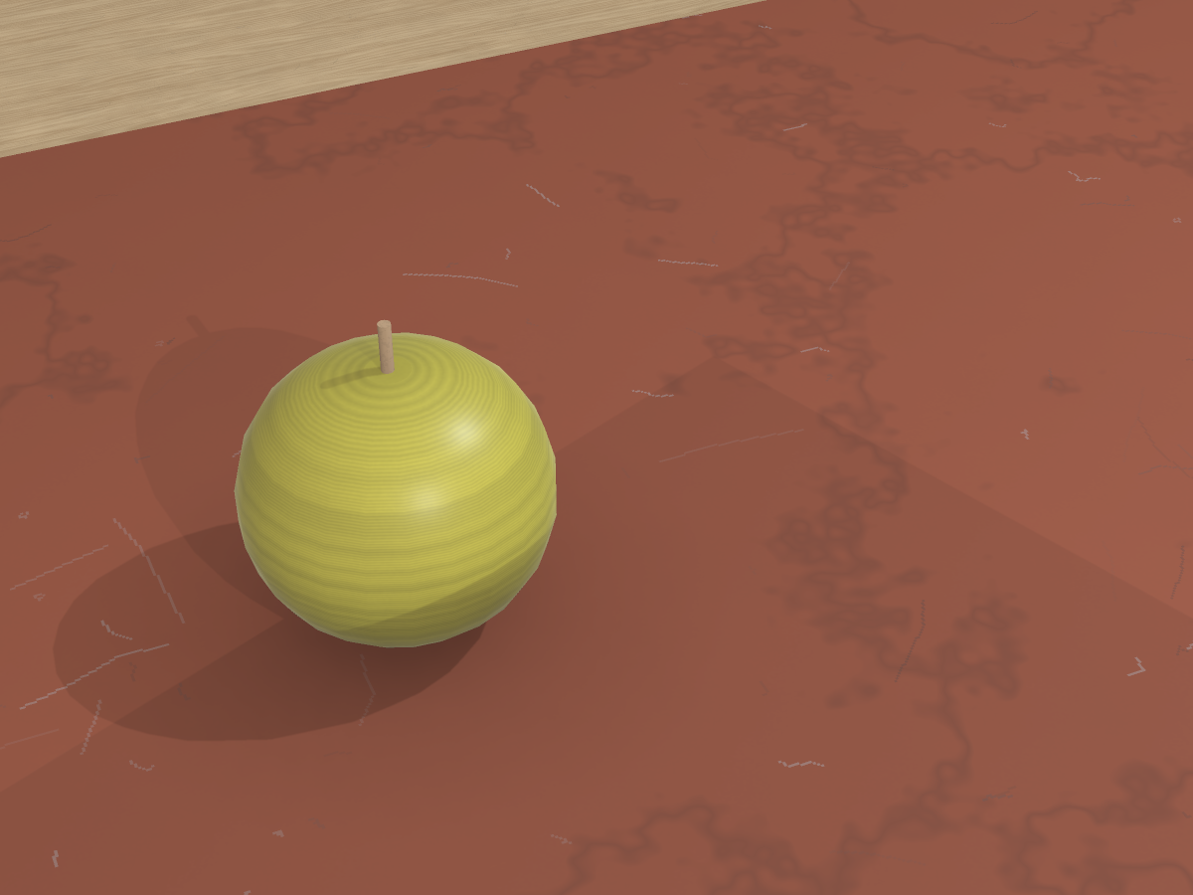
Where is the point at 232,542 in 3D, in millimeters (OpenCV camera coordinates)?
(-75, 19, 451)

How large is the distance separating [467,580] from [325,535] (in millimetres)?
27

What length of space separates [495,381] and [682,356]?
101 mm

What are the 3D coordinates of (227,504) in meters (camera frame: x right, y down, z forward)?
(-0.077, 0.012, 0.460)

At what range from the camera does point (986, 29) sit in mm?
627

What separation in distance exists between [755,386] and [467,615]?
11.4cm

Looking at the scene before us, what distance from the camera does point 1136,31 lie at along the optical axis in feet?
2.053

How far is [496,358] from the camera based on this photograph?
50.1 centimetres

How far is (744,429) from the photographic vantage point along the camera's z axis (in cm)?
48.0

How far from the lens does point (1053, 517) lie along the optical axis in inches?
17.91

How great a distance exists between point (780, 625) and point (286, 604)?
0.096m

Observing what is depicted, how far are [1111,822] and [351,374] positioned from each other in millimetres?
158

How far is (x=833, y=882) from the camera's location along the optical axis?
37.8 cm

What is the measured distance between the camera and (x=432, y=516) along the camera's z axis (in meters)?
0.391

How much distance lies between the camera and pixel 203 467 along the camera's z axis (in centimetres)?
47.0

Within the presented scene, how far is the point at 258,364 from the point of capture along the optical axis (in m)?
0.500

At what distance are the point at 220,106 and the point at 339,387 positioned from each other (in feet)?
6.696

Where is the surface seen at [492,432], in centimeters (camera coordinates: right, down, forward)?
(-1.9, -0.3, 39.9)
